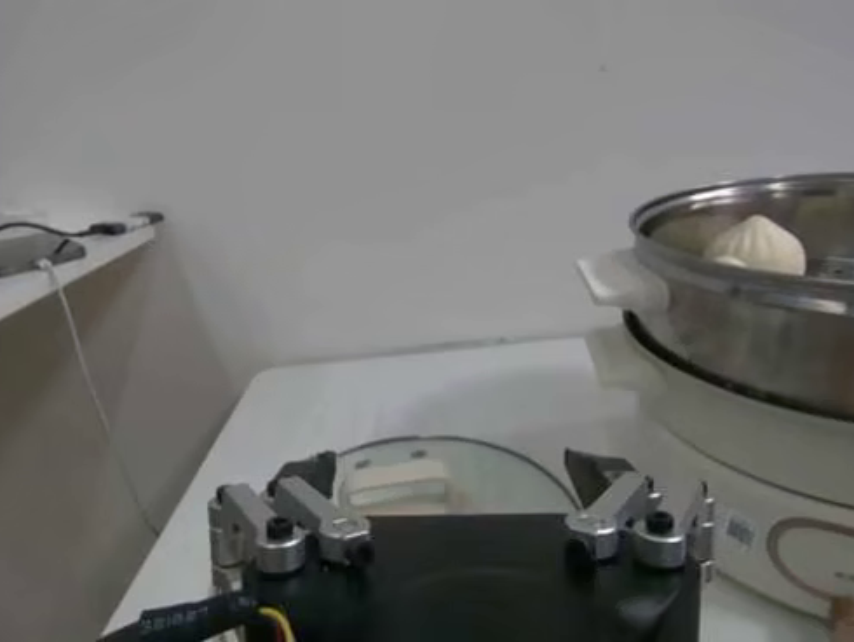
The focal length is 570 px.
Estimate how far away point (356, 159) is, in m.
0.691
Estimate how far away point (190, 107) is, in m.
0.675
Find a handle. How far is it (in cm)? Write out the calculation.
Pixel: (623, 286)
Edge pixels: (582, 280), (661, 280)
Size in pixels = 661 − 582 = 79 px
Physical size ≈ 5.1 cm
Depth = focal length × physical size ÷ size in pixels = 570 × 5.1 ÷ 79 = 36.8 cm
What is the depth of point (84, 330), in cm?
78.3
